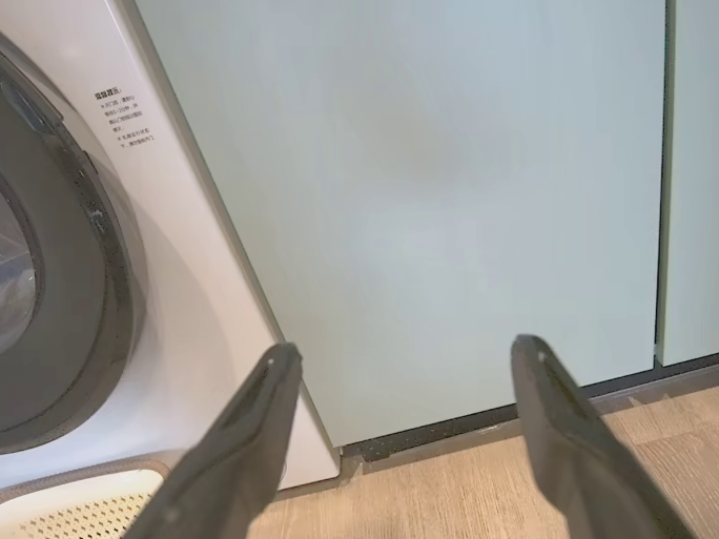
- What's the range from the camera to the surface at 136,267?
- 49.3 centimeters
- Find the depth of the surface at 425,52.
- 40.7 centimeters
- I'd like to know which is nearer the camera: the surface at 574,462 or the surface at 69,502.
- the surface at 574,462
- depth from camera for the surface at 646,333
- 55.7 centimeters
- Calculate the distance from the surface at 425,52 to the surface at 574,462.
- 39.0 centimeters
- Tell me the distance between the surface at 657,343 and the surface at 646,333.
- 2.7 centimeters
